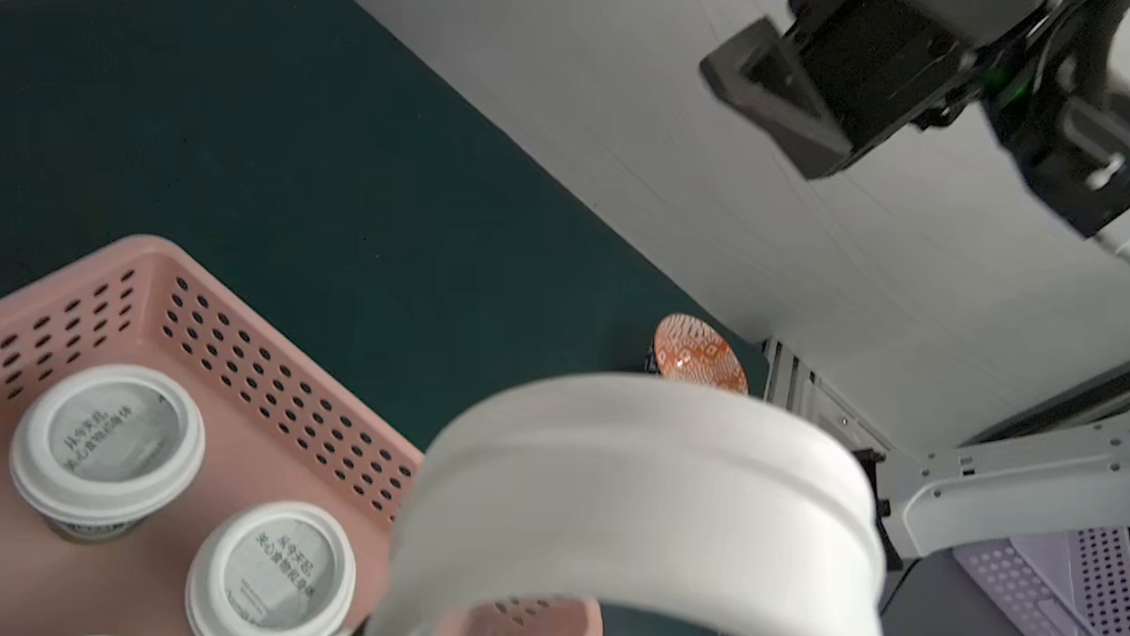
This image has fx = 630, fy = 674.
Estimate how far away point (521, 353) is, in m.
0.559
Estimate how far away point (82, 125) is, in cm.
44.0
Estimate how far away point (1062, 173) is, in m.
0.295
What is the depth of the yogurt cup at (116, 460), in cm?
27.3
